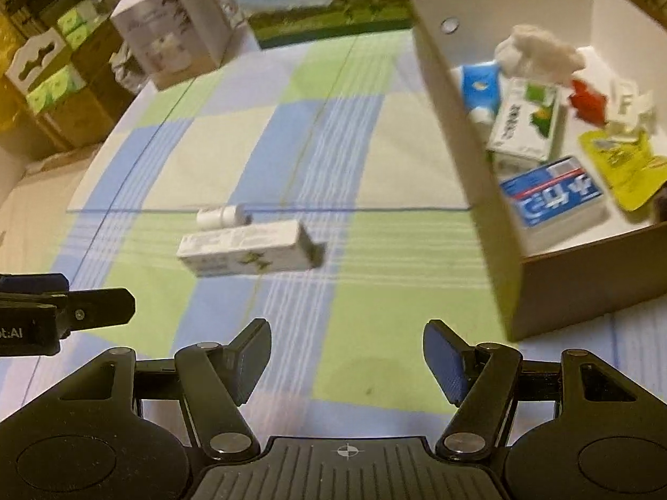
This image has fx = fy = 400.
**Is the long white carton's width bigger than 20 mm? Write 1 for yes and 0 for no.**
1

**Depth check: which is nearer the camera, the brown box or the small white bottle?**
The brown box.

